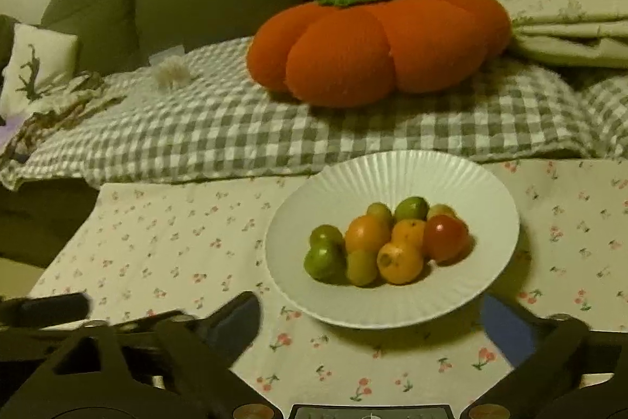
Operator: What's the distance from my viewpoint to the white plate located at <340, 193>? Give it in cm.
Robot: Approx. 38.8 cm
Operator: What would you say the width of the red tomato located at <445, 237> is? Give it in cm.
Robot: Approx. 3.5 cm
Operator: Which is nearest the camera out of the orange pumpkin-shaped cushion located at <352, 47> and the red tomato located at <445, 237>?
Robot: The red tomato
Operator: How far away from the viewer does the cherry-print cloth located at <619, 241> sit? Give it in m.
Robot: Approx. 0.307 m
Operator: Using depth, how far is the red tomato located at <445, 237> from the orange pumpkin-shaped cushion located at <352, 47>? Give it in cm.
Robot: Approx. 23.6 cm
